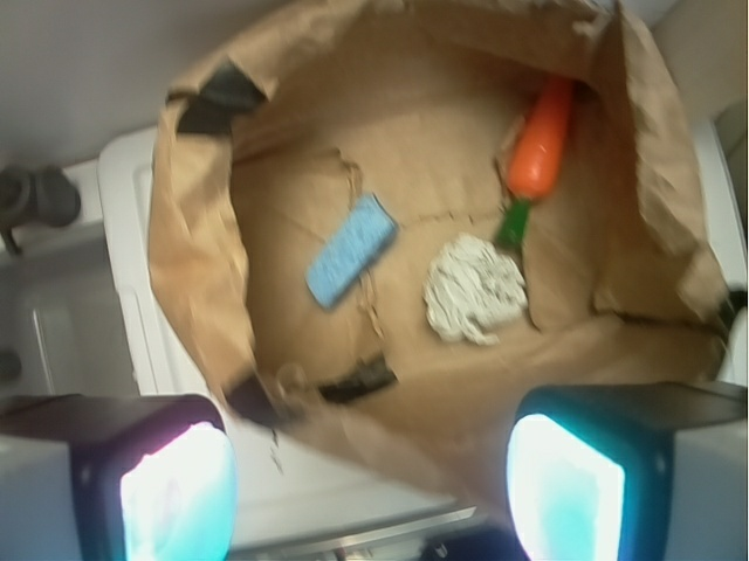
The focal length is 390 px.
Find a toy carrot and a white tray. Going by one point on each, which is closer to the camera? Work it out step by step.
Toy carrot: pixel (538, 156), depth ≈ 22.7 cm
White tray: pixel (130, 223), depth ≈ 25.4 cm
Depths: 22.7 < 25.4
Closer: toy carrot
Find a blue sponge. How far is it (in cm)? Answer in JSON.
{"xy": [349, 250], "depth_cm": 22.6}
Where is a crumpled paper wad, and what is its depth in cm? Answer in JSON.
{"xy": [474, 289], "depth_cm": 21.9}
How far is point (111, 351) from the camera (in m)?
0.30
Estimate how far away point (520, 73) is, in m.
0.24
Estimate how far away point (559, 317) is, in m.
0.24
